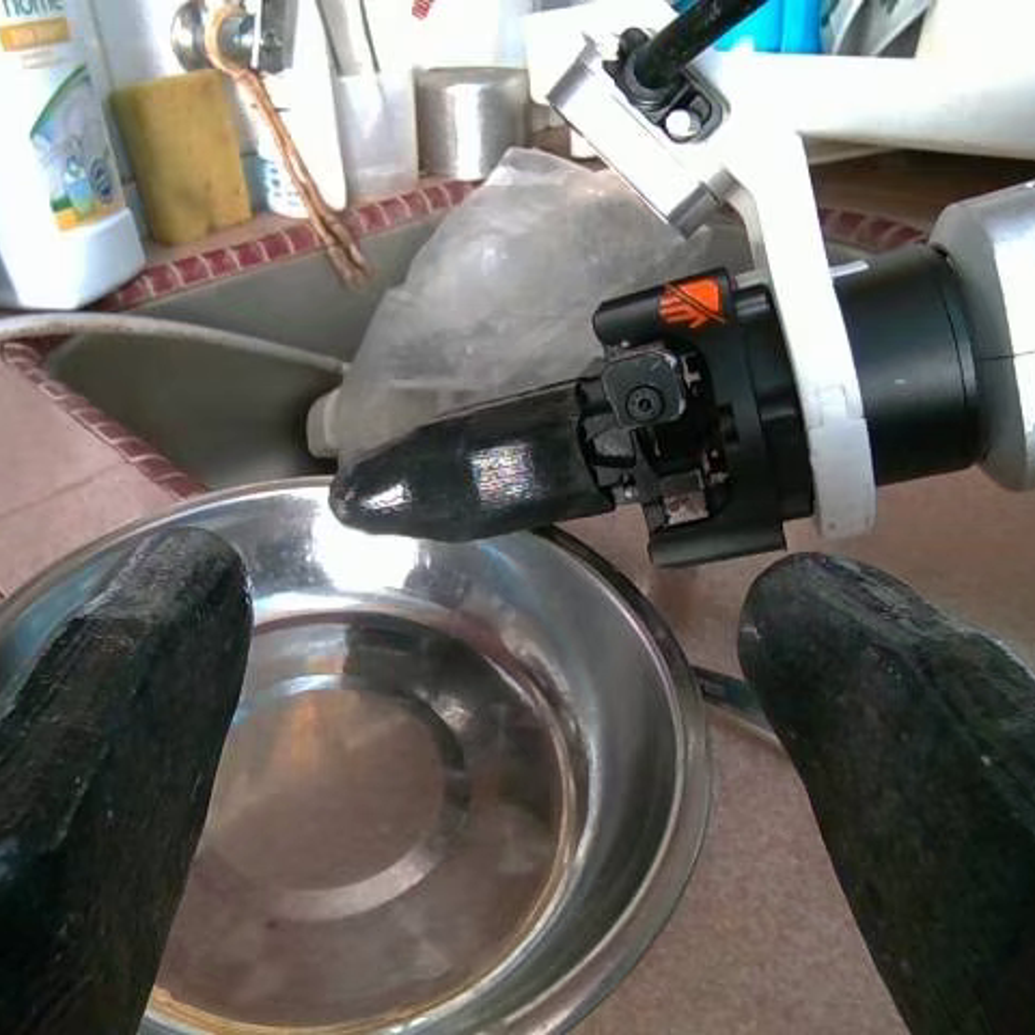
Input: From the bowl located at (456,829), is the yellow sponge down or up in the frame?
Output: up
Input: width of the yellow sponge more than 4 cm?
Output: Yes
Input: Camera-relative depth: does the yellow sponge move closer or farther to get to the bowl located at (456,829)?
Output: closer
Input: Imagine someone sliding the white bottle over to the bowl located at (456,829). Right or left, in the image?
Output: right
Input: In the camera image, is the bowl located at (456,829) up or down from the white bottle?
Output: down
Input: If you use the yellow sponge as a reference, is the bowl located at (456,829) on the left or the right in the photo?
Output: right
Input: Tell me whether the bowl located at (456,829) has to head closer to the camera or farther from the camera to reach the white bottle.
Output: farther
